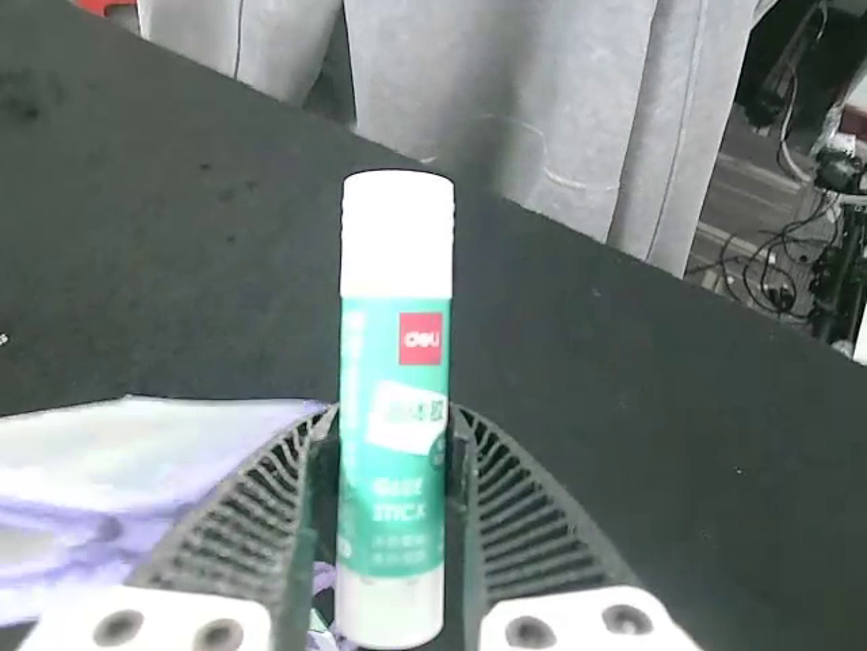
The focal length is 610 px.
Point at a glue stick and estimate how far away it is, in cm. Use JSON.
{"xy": [396, 271], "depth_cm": 12.1}
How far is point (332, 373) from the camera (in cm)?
37.7
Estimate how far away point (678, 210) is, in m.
0.701
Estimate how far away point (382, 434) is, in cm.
12.1
